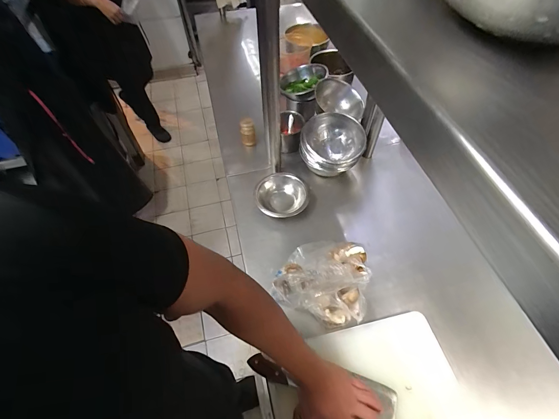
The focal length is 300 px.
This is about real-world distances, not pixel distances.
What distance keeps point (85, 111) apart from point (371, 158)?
48.19 inches

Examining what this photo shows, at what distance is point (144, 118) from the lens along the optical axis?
2029 mm

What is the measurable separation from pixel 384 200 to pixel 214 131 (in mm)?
1718

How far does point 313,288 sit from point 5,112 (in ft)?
4.20

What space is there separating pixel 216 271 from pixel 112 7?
4.773 ft

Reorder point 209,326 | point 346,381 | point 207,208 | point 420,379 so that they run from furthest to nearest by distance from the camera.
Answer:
point 207,208 → point 209,326 → point 420,379 → point 346,381

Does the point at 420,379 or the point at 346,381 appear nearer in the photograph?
the point at 346,381

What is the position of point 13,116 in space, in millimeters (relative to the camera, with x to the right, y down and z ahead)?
(-976, -342, 1085)

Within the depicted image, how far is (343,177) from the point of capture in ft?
2.86

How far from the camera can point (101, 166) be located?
1481 millimetres

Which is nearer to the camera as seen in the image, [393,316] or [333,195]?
[393,316]

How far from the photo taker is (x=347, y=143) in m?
0.85

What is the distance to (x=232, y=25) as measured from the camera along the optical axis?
139.7 cm

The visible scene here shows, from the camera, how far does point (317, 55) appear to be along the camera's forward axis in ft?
3.66

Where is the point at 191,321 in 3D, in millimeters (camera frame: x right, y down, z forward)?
(-244, 311, 822)

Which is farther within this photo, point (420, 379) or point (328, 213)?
point (328, 213)

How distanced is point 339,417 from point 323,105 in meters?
0.84

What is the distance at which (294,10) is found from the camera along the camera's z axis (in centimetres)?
157.5

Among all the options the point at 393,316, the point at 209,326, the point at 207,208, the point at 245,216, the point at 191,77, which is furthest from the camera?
the point at 191,77

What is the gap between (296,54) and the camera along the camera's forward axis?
1.03m

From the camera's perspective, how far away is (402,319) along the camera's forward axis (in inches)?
25.40

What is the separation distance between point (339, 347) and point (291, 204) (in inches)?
15.33

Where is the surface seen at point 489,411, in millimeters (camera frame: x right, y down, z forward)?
(408, 392, 576)
